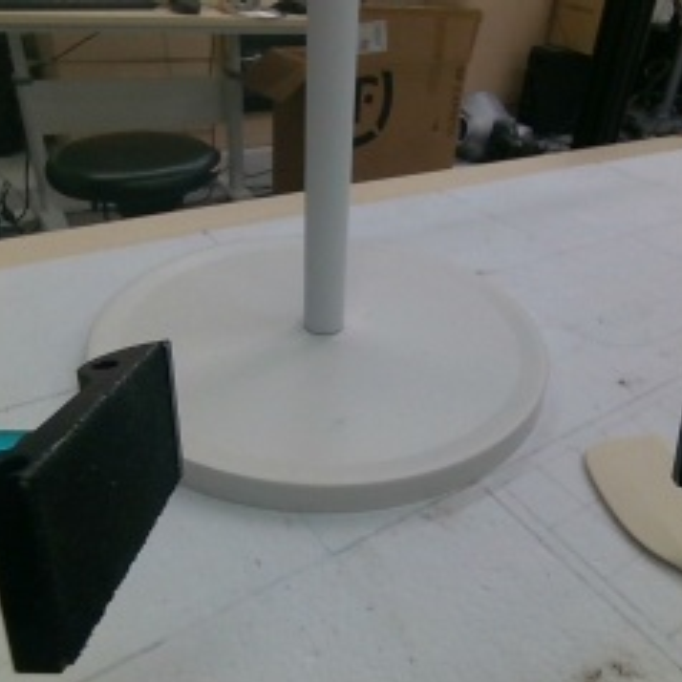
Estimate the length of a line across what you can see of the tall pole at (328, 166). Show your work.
Physical size ≈ 1.9 cm
Edge pixels: (304, 166), (350, 167)
Apparent size = √((350 - 304)² + (167 - 166)²) = 46 px
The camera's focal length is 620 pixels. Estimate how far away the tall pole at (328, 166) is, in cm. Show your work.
Depth = focal length · physical size / apparent size = 620 · 1.9 / 46 = 25.6 cm
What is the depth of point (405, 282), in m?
0.350
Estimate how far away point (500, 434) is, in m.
0.243
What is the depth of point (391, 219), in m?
0.480
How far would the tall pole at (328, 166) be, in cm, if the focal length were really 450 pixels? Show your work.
Depth = focal length · physical size / apparent size = 450 · 1.9 / 46 = 18.6 cm
